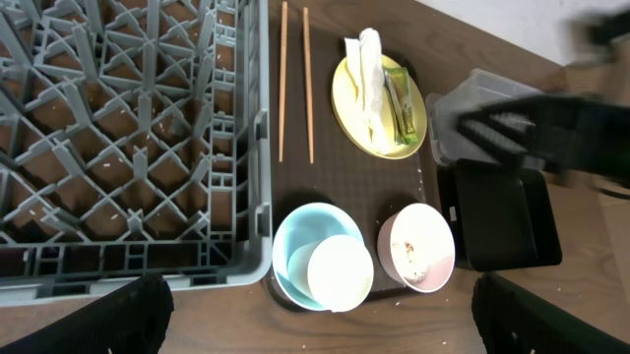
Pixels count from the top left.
Operator: Give me the fingertip distance to the yellow plate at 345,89. Give it in inches. Leave out the unit.
Robot: 17.2
Operator: Lateral offset, tool tip to the white cup at 331,266 (inches)? Leave out the unit. Use signs: + is right.
Robot: 0.6
Operator: Along the gripper's forward direction, how far do the fingertips have left to the white cup at 331,266 (inches)? Leave out the unit.
Robot: 7.0
